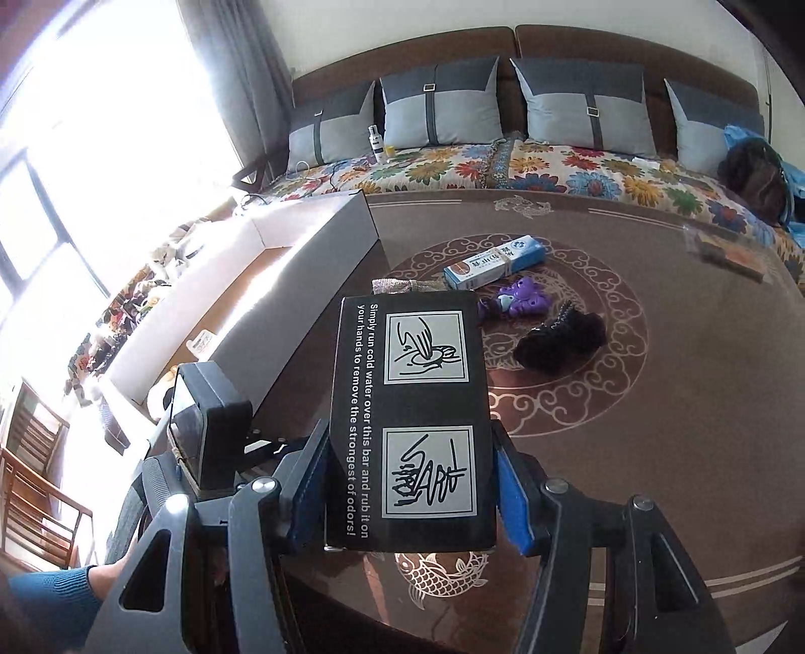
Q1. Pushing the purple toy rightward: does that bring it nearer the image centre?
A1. No.

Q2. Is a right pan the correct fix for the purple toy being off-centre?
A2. Yes.

